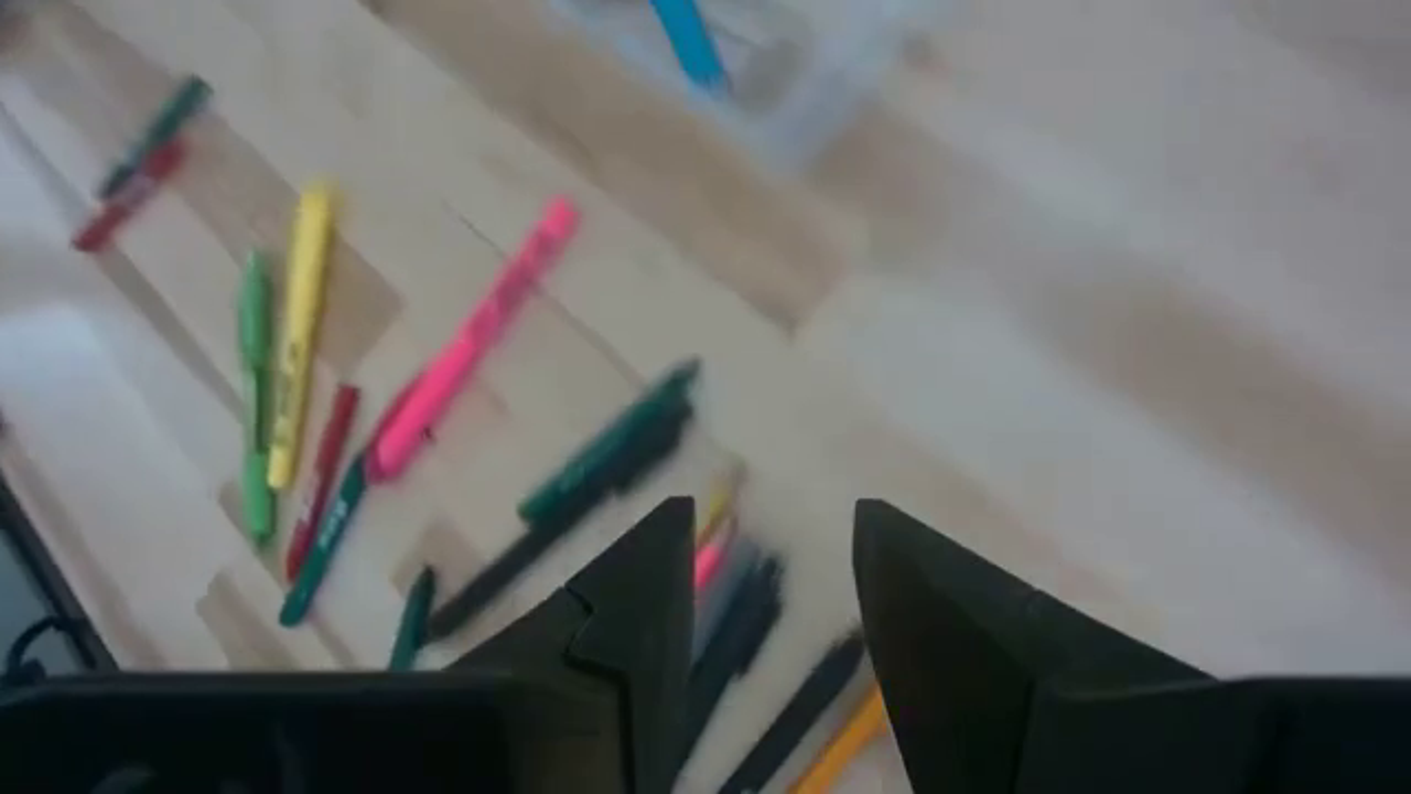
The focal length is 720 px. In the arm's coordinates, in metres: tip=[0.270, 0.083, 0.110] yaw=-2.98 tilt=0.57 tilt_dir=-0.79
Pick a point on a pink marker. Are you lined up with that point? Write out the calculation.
Pink marker: pixel (475, 342)
Spot straight below the gripper: (882, 498)
Gap right in the image ≈ -0.155 m
Gap up in the image ≈ 0.060 m
Image right, in the arm's axes = (cos(yaw), sin(yaw)) = (cos(-2.98), sin(-2.98)) = (-0.987, -0.161)
Image up, in the arm's axes = (-sin(yaw), cos(yaw)) = (0.161, -0.987)
Move = gap right × image right + gap up × image up = -0.155 × (-0.987, -0.161) + 0.060 × (0.161, -0.987) = (0.163, -0.034) m
Goal = tip + move = (0.270, 0.083) + (0.163, -0.034) = (0.433, 0.049) m
Length of the move = √(0.163² + (-0.034)²) = 0.167 m
Lined up (within 0.02 m)? 0.167 ≥ 0.02, so no
